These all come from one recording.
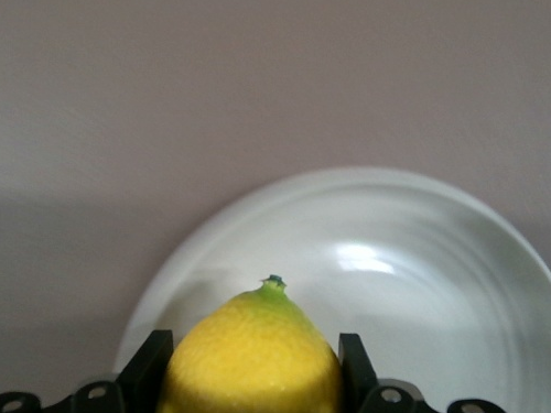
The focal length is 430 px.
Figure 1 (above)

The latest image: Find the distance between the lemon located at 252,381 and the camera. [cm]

11.8 cm

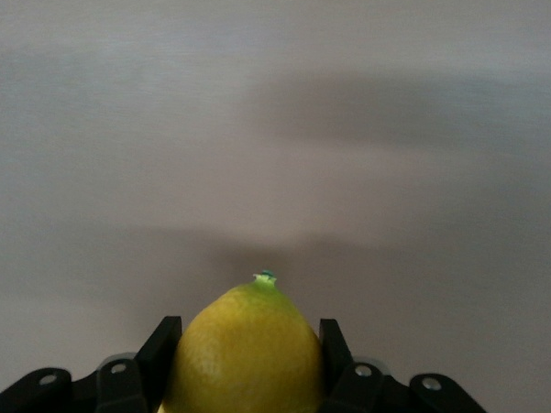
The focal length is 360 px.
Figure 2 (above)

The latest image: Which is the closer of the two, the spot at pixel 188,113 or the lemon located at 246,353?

the lemon located at 246,353

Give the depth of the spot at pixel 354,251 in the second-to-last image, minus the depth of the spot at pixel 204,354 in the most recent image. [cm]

6.5 cm

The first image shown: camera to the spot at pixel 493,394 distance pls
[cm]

19.3 cm

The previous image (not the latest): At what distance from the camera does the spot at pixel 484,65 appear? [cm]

20.2 cm

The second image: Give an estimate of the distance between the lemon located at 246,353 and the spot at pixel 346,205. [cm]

10.2 cm

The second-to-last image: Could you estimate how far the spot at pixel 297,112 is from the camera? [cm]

19.2 cm

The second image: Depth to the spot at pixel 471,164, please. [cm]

18.3 cm

